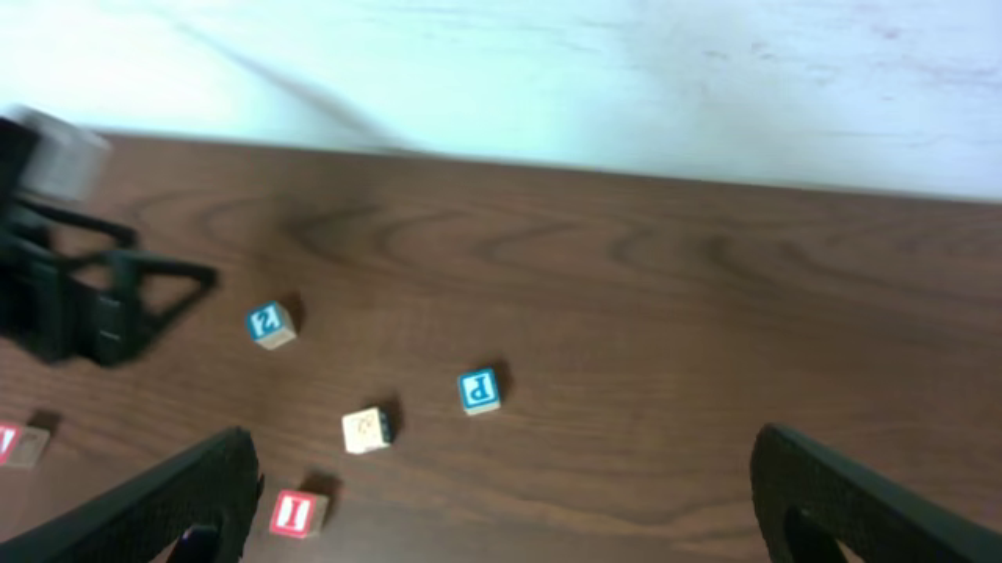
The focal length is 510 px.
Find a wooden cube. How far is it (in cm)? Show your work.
Location: (367, 424)
Endpoints: (345, 436), (387, 425)
Apparent size = sqrt((387 - 345)**2 + (436 - 425)**2) = 43 px
Real size ~ 3.6 cm
Depth = focal length * real size / apparent size = 510 * 3.6 / 43 = 42.7 cm
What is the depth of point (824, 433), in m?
0.427
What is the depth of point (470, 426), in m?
0.447
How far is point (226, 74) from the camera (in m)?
0.527
